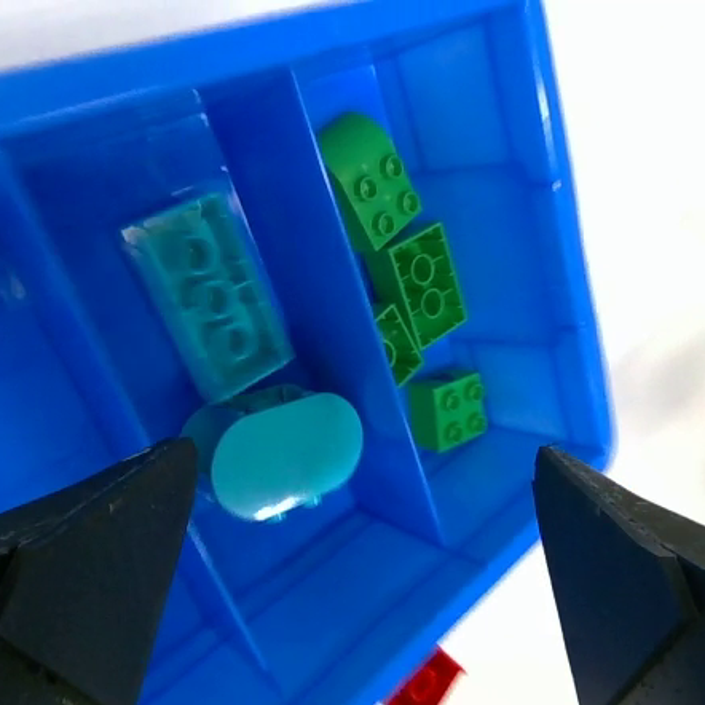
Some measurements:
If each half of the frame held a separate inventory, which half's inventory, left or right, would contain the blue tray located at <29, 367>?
left
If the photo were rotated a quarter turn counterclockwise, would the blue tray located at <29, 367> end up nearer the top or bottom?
bottom
